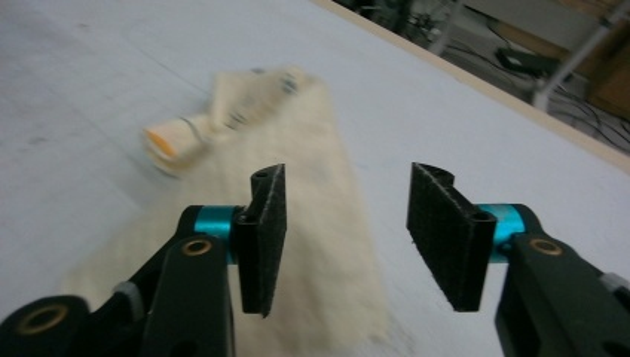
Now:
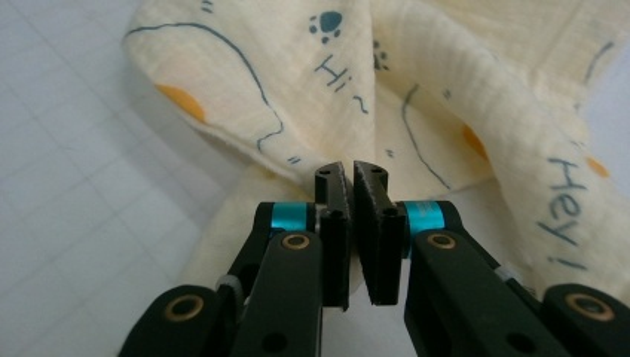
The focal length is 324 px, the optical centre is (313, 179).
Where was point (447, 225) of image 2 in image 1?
on the gripper
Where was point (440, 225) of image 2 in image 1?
on the gripper
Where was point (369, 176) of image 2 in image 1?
on the gripper
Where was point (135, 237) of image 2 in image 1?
out of view
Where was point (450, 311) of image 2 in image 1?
on the gripper
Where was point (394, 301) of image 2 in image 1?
on the gripper
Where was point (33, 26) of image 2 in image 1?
out of view
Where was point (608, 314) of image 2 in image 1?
on the gripper
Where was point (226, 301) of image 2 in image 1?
on the gripper
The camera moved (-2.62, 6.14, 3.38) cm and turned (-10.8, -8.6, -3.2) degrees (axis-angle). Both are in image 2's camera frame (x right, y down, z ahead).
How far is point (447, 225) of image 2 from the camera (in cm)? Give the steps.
Match in image 1: it moves with the camera, so can't triangulate
Estimated depth ≈ 8.0 cm
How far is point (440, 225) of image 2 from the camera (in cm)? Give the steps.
Match in image 1: it moves with the camera, so can't triangulate
Estimated depth ≈ 8.0 cm
